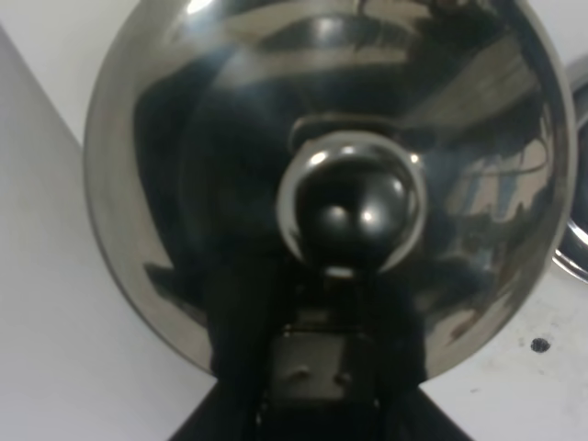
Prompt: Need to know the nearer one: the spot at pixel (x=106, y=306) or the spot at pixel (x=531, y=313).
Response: It's the spot at pixel (x=531, y=313).

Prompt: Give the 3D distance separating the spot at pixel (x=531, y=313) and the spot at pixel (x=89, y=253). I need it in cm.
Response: I get 28.2 centimetres.

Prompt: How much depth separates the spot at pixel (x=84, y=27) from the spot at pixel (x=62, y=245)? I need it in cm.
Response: Approximately 7.6 centimetres.

